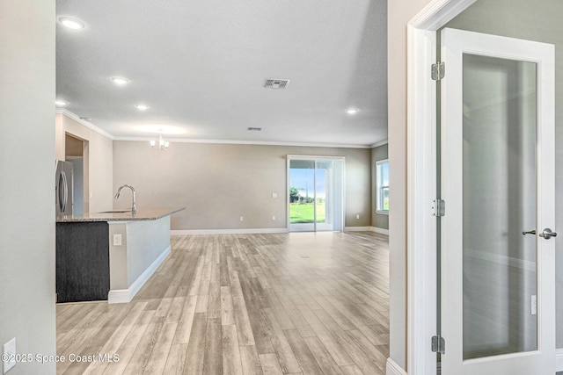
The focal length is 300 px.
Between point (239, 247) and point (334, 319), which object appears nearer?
point (334, 319)

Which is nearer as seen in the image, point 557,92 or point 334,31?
point 557,92

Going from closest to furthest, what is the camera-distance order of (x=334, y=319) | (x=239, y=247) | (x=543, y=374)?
(x=543, y=374), (x=334, y=319), (x=239, y=247)

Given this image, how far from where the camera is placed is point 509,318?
5.84 ft

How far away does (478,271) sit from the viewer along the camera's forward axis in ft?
5.63

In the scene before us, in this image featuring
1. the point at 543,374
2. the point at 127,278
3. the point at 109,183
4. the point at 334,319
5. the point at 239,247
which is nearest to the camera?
the point at 543,374

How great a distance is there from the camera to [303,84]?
4.16 m

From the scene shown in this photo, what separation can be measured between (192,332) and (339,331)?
120 centimetres

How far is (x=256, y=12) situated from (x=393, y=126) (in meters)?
1.55

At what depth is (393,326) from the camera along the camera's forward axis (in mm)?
1786

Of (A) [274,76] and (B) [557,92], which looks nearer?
(B) [557,92]

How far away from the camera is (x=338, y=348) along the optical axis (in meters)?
2.18

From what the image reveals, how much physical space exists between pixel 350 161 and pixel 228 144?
3.77 meters

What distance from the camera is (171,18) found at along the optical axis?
254 centimetres

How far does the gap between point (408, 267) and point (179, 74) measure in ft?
11.4

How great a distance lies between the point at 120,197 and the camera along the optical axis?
26.6 ft

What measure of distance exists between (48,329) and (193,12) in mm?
2429

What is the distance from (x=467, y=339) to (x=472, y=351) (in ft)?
0.28

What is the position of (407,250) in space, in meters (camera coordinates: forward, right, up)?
(1.65, 0.70, -0.35)

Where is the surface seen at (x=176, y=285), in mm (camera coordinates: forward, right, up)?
(3682, -1300, -1219)

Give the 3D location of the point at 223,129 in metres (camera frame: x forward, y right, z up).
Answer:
(7.04, -1.36, 1.37)

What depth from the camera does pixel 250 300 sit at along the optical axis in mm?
3154

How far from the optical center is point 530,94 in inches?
72.4
